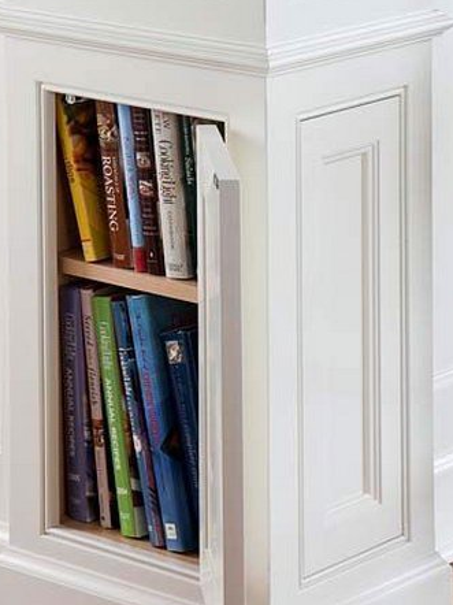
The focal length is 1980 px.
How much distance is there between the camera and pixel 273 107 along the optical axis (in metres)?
2.02

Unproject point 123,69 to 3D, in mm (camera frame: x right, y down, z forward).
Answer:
(-111, -253, 2137)

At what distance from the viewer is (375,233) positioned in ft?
7.17

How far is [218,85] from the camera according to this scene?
6.73 feet

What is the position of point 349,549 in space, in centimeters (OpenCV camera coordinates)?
(14, 28, 223)

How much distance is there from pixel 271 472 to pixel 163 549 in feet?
0.76

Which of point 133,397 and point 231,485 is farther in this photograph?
point 133,397

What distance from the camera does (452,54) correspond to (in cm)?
250

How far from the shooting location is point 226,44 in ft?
6.64

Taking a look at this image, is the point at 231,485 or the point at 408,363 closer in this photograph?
the point at 231,485

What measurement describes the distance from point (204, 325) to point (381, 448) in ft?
1.01

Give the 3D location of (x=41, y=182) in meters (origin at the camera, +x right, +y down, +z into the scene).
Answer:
(-0.21, -0.14, 2.26)

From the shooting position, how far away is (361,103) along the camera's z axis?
7.00ft

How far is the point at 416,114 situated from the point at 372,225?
138 mm

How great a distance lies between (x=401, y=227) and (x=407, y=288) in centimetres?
7

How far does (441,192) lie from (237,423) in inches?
27.9

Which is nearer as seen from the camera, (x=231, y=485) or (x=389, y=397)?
(x=231, y=485)

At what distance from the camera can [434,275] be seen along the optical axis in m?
2.53

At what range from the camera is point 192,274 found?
2196 mm

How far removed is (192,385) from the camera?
7.27ft

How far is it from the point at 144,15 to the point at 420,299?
0.46 metres
